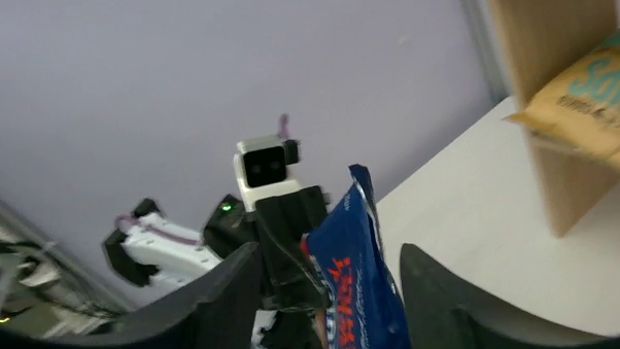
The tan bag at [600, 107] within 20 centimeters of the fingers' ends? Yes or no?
no
